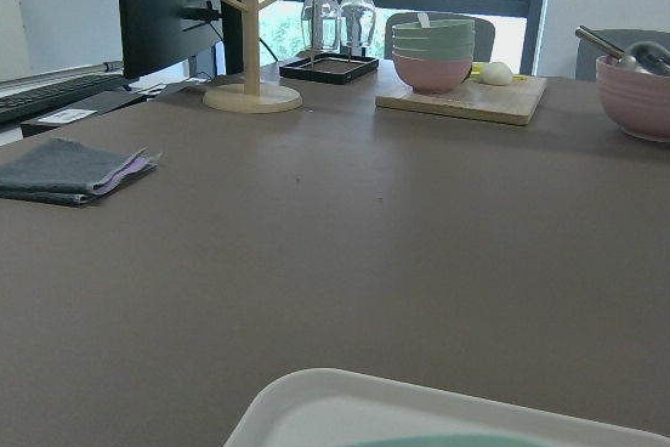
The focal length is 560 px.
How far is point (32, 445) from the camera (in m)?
0.252
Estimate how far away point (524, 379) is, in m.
0.312
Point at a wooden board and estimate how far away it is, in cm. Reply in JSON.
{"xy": [510, 103], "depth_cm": 87.2}
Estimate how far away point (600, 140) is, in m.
0.764
